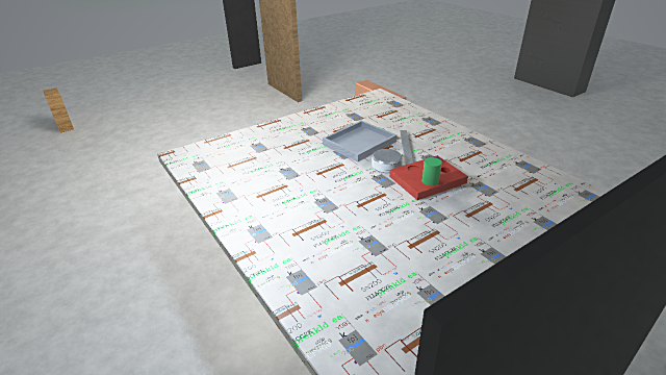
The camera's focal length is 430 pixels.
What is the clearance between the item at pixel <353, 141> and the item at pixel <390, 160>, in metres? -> 0.031 m
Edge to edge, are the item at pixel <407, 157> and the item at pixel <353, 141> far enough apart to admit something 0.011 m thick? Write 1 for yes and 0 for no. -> 1
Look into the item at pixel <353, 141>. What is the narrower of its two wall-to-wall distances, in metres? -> 0.139 m
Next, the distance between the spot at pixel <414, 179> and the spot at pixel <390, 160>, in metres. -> 0.096 m
